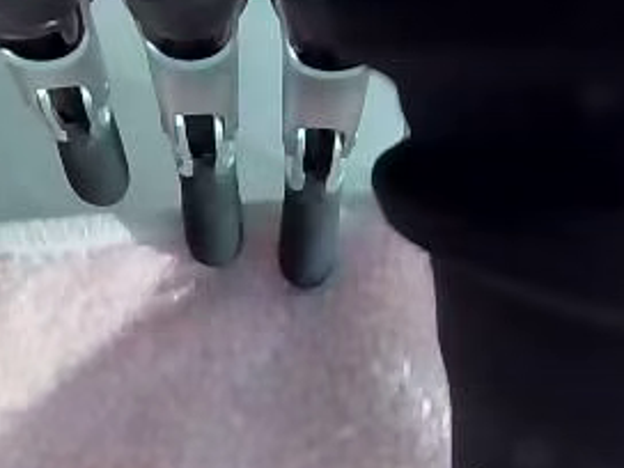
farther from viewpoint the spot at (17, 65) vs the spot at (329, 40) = spot at (17, 65)
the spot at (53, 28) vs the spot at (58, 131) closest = spot at (53, 28)
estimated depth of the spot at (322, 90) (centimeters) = 13.4
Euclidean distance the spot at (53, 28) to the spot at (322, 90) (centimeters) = 4.7
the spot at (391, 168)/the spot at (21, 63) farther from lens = spot at (21, 63)
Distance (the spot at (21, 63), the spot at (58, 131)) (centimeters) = 2.2
